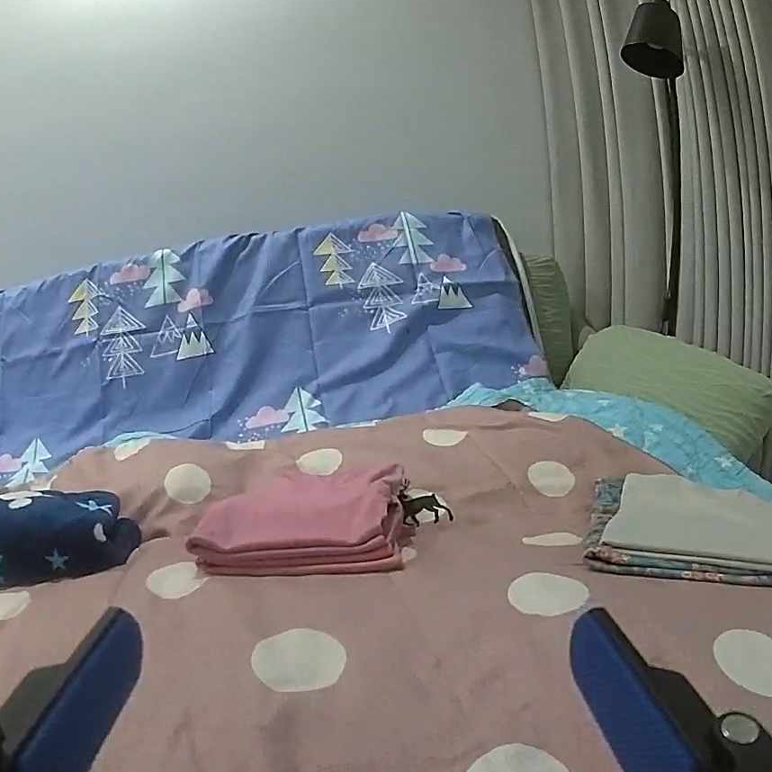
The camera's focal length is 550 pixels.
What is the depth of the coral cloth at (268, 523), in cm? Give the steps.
True span ≈ 21.5 cm
Opposite edges: (195, 528), (403, 516)
Span in the image = √((403 − 195)² + (528 − 516)²) = 208 px
Depth = focal length × true span / span in the image = 550 × 21.5 / 208 = 56.9 cm
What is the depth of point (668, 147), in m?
0.970
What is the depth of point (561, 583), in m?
0.426
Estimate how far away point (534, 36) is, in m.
1.295
